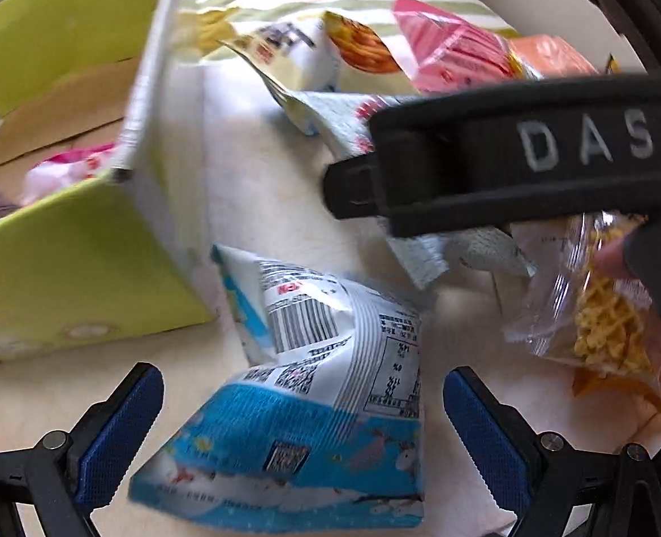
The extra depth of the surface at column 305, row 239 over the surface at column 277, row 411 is 9.4 centimeters.
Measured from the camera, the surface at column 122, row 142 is 6.6 centimeters away.
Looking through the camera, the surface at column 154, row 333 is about 16.4 centimeters away.
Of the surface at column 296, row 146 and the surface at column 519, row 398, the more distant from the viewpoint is the surface at column 296, row 146.
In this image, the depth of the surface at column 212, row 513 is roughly 8.9 centimeters.
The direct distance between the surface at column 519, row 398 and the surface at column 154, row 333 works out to 20.1 centimeters.
